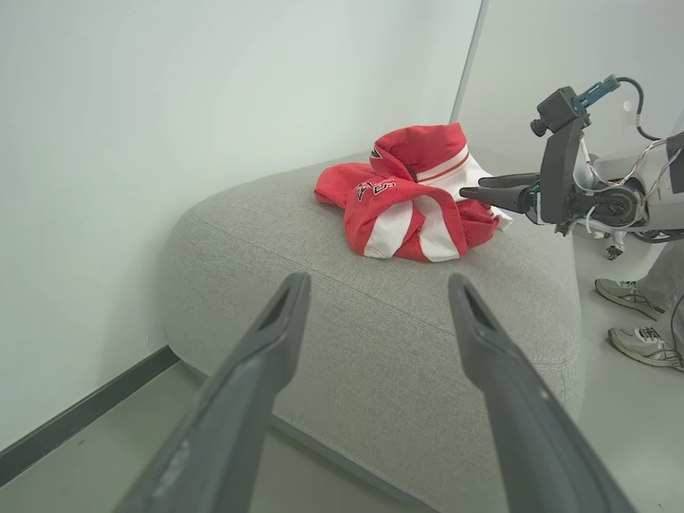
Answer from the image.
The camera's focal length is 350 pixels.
Which is farther from the spot the photo was taken from, the seat near 260,220 or point 533,83? If it isn't there, say 'N/A'. -> Point 533,83.
Give the pixel coordinates of any clothing. If it isn't there, say 'N/A'. -> 410,206
